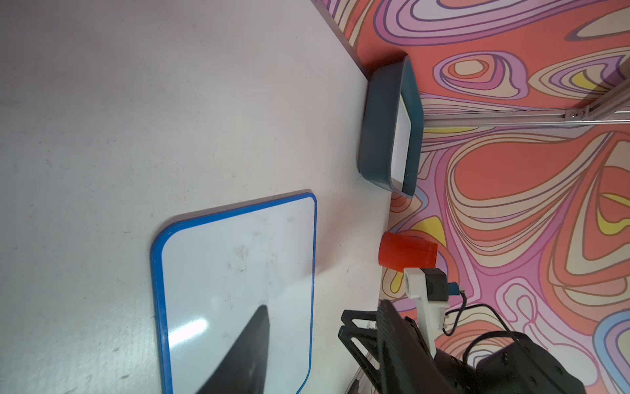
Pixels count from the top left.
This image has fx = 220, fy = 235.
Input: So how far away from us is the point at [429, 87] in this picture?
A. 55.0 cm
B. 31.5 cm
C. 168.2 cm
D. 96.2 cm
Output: A
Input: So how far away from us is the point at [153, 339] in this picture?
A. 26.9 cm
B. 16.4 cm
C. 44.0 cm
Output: B
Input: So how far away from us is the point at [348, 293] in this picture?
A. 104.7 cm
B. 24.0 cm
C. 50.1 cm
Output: C
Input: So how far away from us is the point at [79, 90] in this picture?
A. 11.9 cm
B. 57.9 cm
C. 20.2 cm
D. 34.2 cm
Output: A
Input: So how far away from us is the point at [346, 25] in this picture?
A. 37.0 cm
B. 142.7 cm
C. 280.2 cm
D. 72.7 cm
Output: A
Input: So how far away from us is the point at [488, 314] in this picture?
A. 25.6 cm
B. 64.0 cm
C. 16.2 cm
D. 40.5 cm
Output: B
